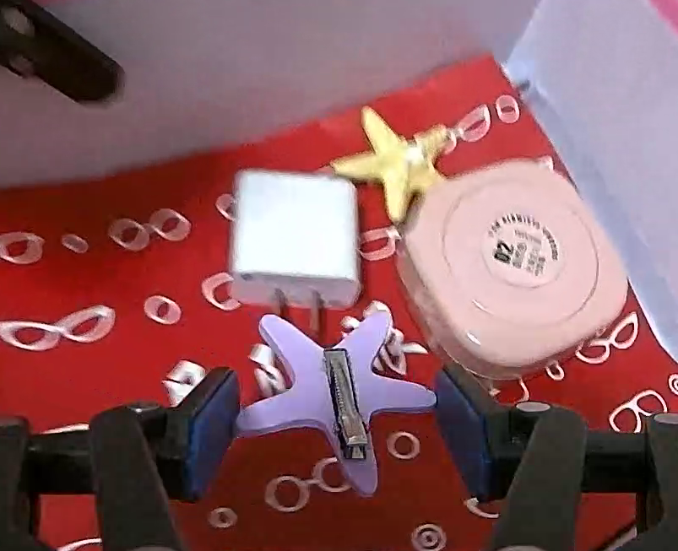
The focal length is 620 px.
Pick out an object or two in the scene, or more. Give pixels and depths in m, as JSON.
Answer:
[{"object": "purple star hair clip", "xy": [338, 386], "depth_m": 0.197}]

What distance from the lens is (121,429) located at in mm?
89

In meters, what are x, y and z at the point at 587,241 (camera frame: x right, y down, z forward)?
(0.089, -0.011, 0.213)

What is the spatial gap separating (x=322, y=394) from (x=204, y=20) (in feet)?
0.41

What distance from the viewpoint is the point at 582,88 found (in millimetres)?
247

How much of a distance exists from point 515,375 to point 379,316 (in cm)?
5.1

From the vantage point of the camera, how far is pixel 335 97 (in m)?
0.25

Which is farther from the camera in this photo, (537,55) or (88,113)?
(537,55)

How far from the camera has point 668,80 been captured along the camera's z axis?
8.05 inches

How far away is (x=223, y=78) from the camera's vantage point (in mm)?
214

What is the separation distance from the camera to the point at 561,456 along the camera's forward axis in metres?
0.08

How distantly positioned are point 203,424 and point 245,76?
0.15 meters

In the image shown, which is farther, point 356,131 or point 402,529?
point 356,131

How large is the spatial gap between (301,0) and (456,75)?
3.82 inches

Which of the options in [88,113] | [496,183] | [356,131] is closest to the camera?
[88,113]

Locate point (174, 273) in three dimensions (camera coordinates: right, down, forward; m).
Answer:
(-0.058, 0.000, 0.219)

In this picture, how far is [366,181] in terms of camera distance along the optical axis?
243mm

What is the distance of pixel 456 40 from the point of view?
253 millimetres
